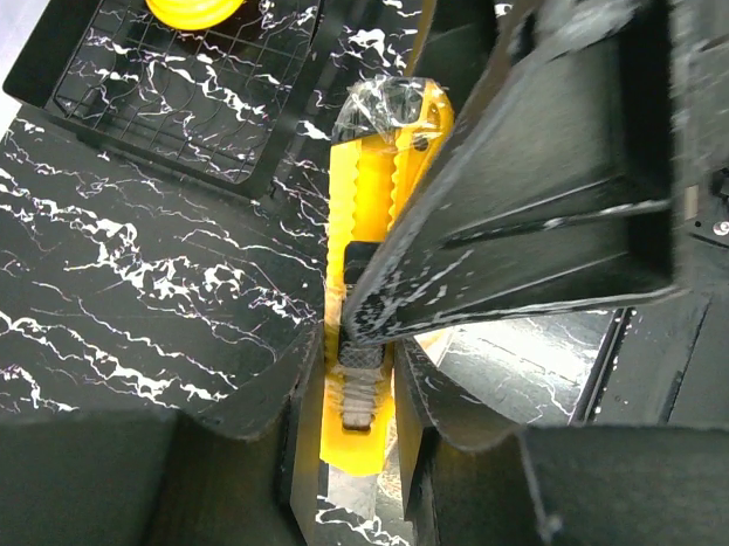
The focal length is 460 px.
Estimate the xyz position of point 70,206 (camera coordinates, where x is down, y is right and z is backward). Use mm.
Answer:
(-76, -334, -517)

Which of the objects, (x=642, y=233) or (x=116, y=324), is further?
(x=116, y=324)

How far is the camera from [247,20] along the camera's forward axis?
53.1 cm

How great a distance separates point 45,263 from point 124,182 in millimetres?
126

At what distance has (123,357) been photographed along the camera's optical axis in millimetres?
482

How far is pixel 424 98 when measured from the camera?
11.9 centimetres

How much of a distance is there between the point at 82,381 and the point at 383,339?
482 millimetres

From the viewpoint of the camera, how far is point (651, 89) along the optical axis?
0.085 meters

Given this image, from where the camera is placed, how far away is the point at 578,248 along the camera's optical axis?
0.368 ft

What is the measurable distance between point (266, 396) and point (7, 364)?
0.556 m

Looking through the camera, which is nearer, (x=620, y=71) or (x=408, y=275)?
(x=620, y=71)

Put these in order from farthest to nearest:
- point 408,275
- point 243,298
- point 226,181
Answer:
point 243,298, point 226,181, point 408,275

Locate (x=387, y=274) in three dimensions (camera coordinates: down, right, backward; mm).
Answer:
(0, 6, -110)

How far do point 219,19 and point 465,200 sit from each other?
0.511 m

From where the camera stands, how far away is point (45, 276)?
1.661 ft

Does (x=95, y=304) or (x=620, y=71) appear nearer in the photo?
(x=620, y=71)

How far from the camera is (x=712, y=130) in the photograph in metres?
0.096

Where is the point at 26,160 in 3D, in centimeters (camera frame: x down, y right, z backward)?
(-13.2, -39.6, -53.3)

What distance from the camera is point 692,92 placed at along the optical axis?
0.083 meters

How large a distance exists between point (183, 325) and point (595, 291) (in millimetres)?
448

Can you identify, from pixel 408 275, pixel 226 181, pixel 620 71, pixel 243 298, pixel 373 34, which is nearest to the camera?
pixel 620 71

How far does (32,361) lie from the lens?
491 millimetres

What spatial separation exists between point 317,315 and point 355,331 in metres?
0.353
